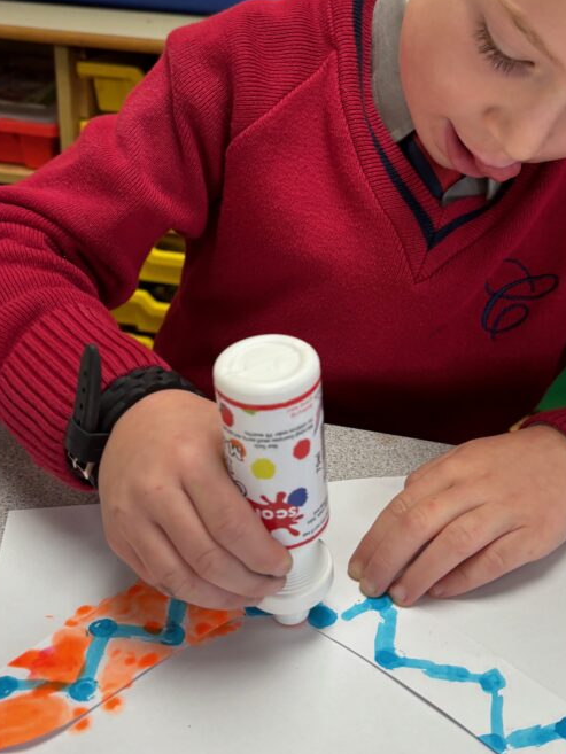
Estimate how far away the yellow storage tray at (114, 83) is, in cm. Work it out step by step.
Endpoints: (77, 72), (144, 72)
Physical size ~ 10.8 cm
Apparent size = 144 - 77 = 67 px
Focal length ~ 840 px
Distance = focal length * physical size / apparent size = 840 * 10.8 / 67 = 135.4 cm
